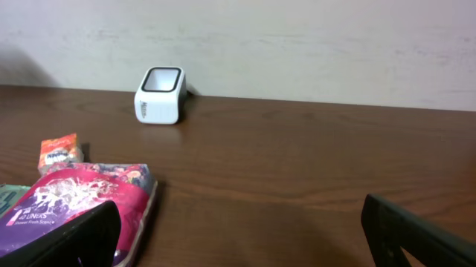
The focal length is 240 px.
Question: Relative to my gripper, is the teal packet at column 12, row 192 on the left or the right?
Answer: Left

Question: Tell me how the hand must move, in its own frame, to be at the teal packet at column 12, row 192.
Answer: Left by 26.3 centimeters / down by 10.9 centimeters / forward by 15.2 centimeters

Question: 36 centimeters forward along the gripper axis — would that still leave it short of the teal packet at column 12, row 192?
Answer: No

